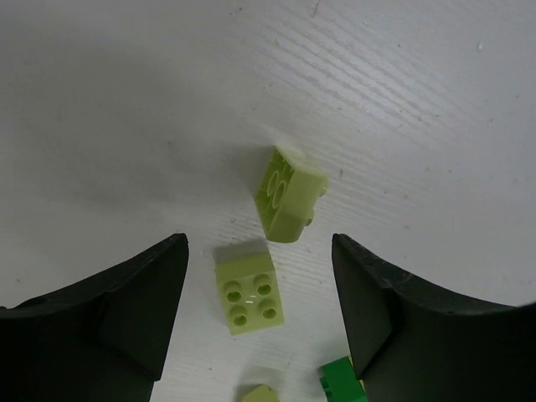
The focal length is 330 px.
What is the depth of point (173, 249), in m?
0.129
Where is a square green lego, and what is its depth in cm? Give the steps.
Location: (248, 288)
Endpoints: (241, 259), (258, 329)
Span in pixels = √((258 − 241)² + (329 − 259)²) = 72 px
Actual span ≈ 4.0 cm
Distance = focal length × actual span / span in pixels = 330 × 4.0 / 72 = 18.3 cm
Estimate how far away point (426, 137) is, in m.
0.179
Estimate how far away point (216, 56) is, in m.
0.148
